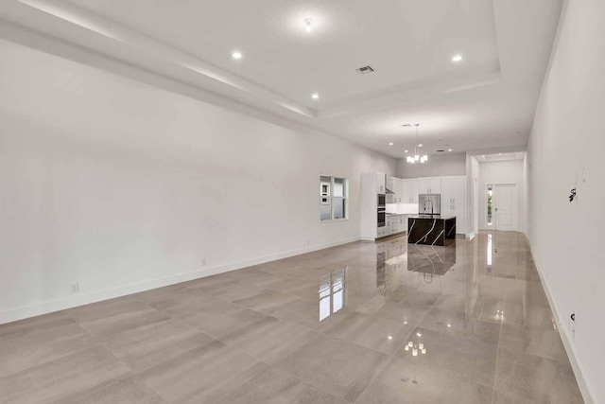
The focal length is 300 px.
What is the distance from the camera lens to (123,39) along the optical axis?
3.63m

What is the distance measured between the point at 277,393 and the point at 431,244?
7.77 meters

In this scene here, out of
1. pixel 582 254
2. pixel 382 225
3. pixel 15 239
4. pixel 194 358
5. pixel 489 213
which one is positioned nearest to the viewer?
pixel 582 254

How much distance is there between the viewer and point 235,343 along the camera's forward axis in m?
2.78

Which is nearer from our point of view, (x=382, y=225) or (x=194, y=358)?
(x=194, y=358)

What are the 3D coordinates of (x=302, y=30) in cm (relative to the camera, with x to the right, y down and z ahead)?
(1, -209, 364)

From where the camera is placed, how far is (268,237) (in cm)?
637

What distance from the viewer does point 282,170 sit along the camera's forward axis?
673cm

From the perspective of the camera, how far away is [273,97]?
5.72m

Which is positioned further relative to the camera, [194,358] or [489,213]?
[489,213]

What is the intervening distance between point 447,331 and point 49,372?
11.5 ft

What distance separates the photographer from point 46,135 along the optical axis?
3.50 meters

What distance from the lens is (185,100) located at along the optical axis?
4.88 meters

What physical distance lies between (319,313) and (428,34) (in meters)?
3.65

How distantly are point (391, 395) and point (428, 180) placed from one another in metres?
10.8

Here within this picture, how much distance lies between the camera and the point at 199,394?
2.05 m

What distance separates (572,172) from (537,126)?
13.2ft

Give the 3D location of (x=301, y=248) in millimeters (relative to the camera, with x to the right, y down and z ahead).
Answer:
(-35, 1128, 7258)

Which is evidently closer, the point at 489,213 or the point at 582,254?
the point at 582,254

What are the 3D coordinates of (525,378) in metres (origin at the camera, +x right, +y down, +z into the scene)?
(1.64, 1.30, 2.20)

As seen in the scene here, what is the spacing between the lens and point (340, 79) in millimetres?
5078

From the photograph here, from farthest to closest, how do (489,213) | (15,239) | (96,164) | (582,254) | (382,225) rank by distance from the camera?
(489,213) → (382,225) → (96,164) → (15,239) → (582,254)

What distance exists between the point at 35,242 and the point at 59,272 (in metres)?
0.43
